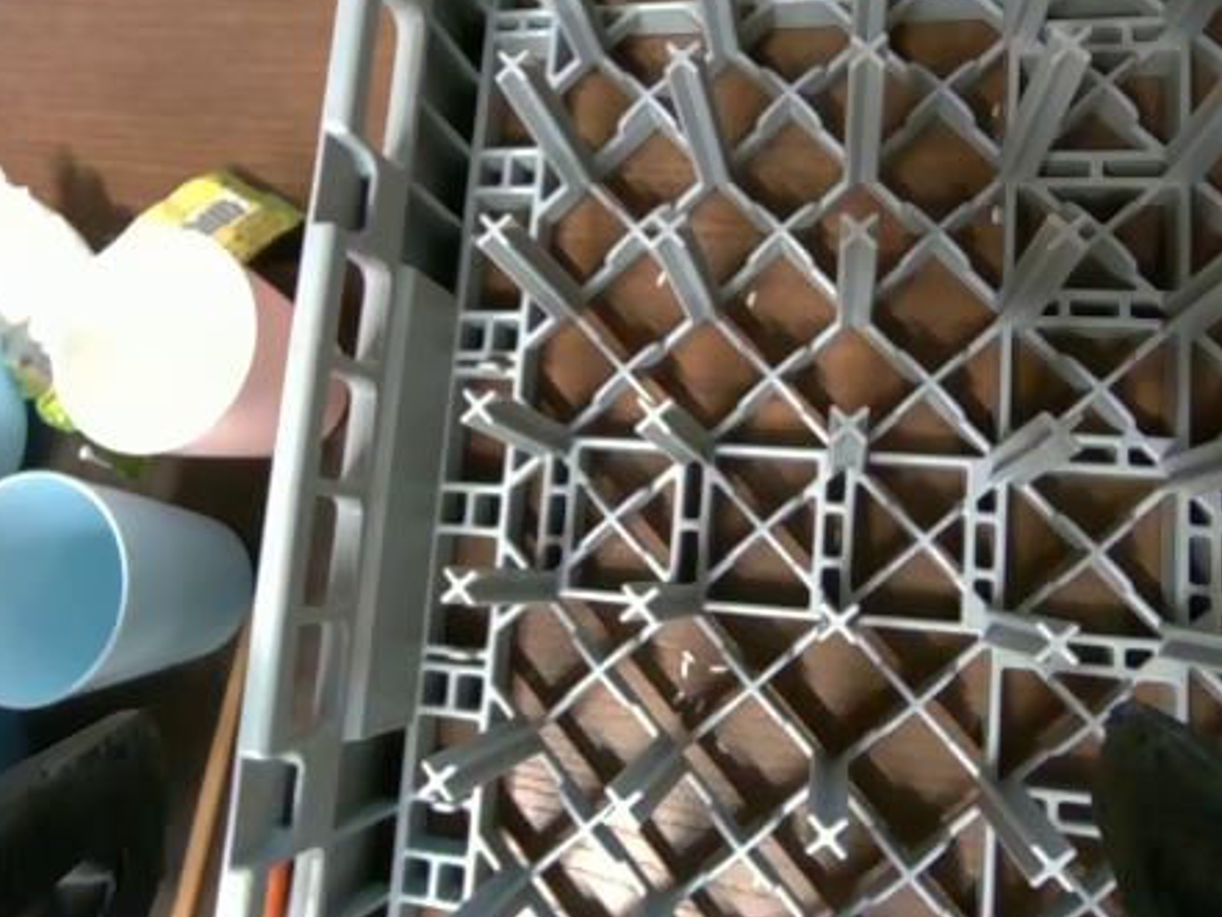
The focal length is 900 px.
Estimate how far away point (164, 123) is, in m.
0.415
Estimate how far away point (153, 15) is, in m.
0.427
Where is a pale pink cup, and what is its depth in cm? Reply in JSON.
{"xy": [170, 344], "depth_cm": 29.5}
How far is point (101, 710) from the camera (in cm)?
37.5
